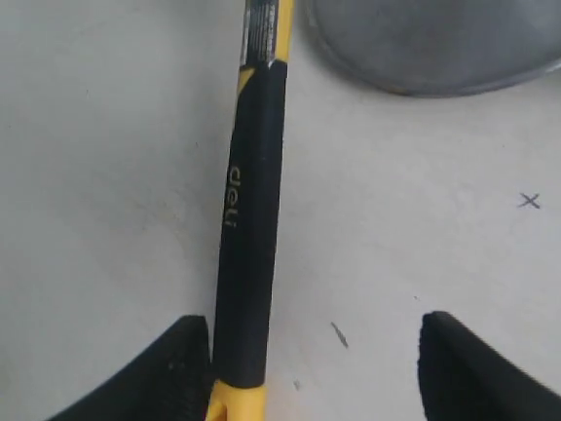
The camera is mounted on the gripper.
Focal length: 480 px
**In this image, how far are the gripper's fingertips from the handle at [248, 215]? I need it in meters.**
about 0.102 meters

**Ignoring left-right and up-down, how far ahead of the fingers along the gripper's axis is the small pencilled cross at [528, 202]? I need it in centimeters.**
about 9.9 centimeters

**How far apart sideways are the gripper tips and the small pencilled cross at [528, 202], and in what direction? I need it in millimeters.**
95 millimeters to the right

